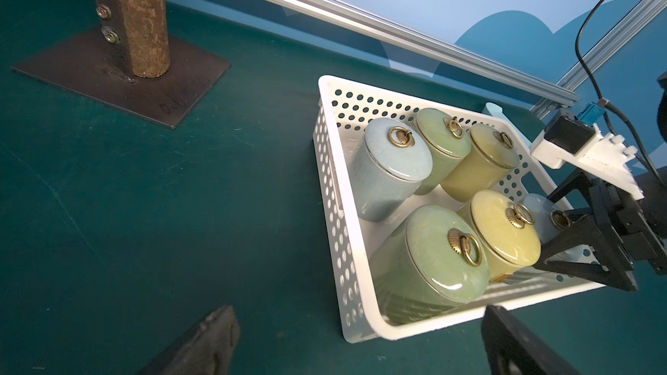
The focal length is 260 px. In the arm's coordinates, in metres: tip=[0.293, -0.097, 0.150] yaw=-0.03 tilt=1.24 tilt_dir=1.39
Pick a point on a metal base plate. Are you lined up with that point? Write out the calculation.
Metal base plate: at (74, 66)
Spot straight below the gripper: (289, 362)
Gap right in the image ≈ -0.259 m
Gap up in the image ≈ 0.220 m
Image right, in the arm's axes = (cos(yaw), sin(yaw)) = (cos(-0.03), sin(-0.03)) = (1.000, -0.030)
Image up, in the arm's axes = (-sin(yaw), cos(yaw)) = (0.030, 1.000)
Move = gap right × image right + gap up × image up = -0.259 × (1.000, -0.030) + 0.220 × (0.030, 1.000) = (-0.252, 0.228) m
New position = tip + move = (0.293, -0.097) + (-0.252, 0.228) = (0.041, 0.131) m
Distance to move = √((-0.252)² + 0.228²) = 0.340 m
Lined up (within 0.02 m)? 0.340 ≥ 0.02, so no
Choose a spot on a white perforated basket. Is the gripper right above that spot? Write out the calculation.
White perforated basket: at (354, 102)
Spot straight below the gripper: (289, 362)
Gap right in the image ≈ 0.026 m
Gap up in the image ≈ 0.242 m
Image right, in the arm's axes = (cos(yaw), sin(yaw)) = (cos(-0.03), sin(-0.03)) = (1.000, -0.030)
Image up, in the arm's axes = (-sin(yaw), cos(yaw)) = (0.030, 1.000)
Move = gap right × image right + gap up × image up = 0.026 × (1.000, -0.030) + 0.242 × (0.030, 1.000) = (0.033, 0.241) m
New position = tip + move = (0.293, -0.097) + (0.033, 0.241) = (0.326, 0.144) m
Distance to move = √(0.033² + 0.241²) = 0.243 m
Lined up (within 0.02 m)? 0.243 ≥ 0.02, so no
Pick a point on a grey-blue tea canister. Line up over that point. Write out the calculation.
Grey-blue tea canister: at (389, 168)
Spot straight below the gripper: (289, 362)
Gap right in the image ≈ 0.052 m
Gap up in the image ≈ 0.129 m
Image right, in the arm's axes = (cos(yaw), sin(yaw)) = (cos(-0.03), sin(-0.03)) = (1.000, -0.030)
Image up, in the arm's axes = (-sin(yaw), cos(yaw)) = (0.030, 1.000)
Move = gap right × image right + gap up × image up = 0.052 × (1.000, -0.030) + 0.129 × (0.030, 1.000) = (0.056, 0.127) m
New position = tip + move = (0.293, -0.097) + (0.056, 0.127) = (0.349, 0.030) m
Distance to move = √(0.056² + 0.127²) = 0.139 m
Lined up already (within 0.02 m)? 0.139 ≥ 0.02, so no
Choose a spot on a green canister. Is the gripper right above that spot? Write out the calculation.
Green canister: at (430, 272)
Spot straight below the gripper: (289, 362)
Gap right in the image ≈ 0.077 m
Gap up in the image ≈ 0.043 m
Image right, in the arm's axes = (cos(yaw), sin(yaw)) = (cos(-0.03), sin(-0.03)) = (1.000, -0.030)
Image up, in the arm's axes = (-sin(yaw), cos(yaw)) = (0.030, 1.000)
Move = gap right × image right + gap up × image up = 0.077 × (1.000, -0.030) + 0.043 × (0.030, 1.000) = (0.078, 0.041) m
New position = tip + move = (0.293, -0.097) + (0.078, 0.041) = (0.371, -0.056) m
Distance to move = √(0.078² + 0.041²) = 0.088 m
Lined up (within 0.02 m)? 0.088 ≥ 0.02, so no
